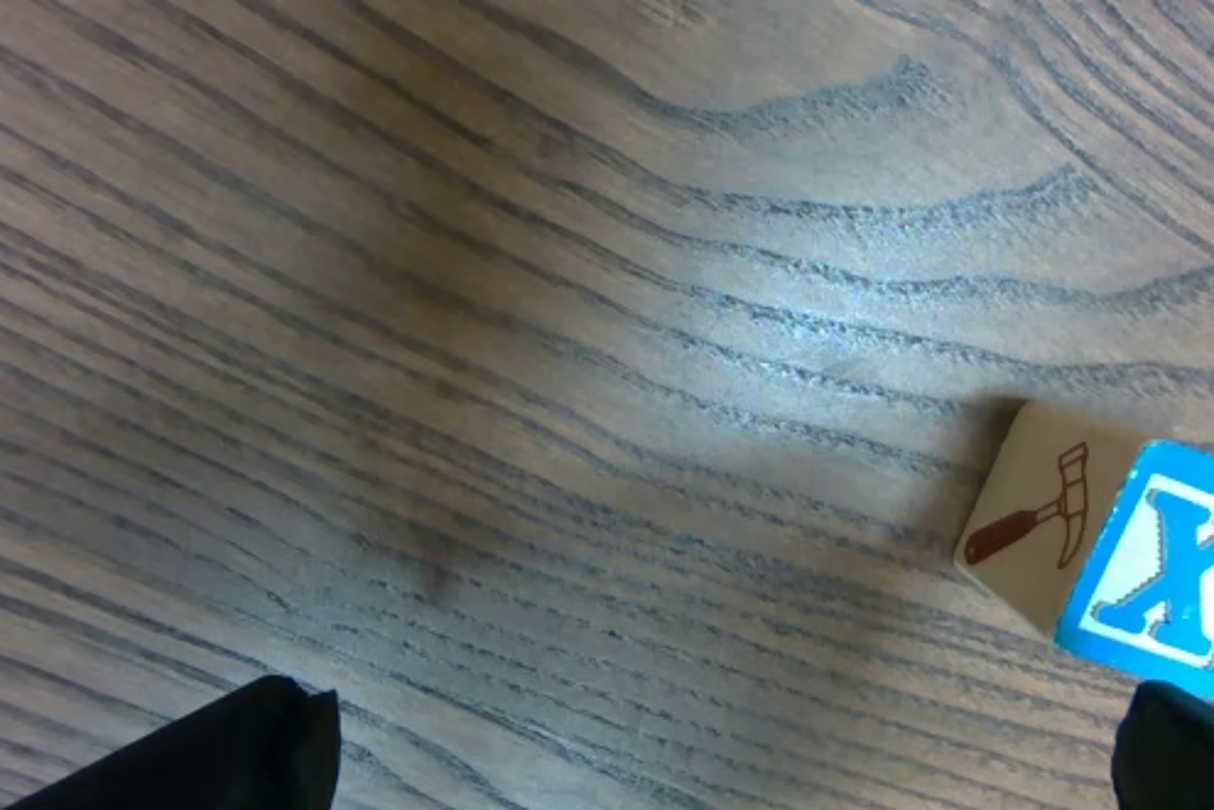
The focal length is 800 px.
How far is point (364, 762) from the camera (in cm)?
12.9
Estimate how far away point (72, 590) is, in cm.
11.8
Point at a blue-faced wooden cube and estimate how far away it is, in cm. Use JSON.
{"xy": [1131, 538], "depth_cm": 10.4}
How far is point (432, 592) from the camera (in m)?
0.125
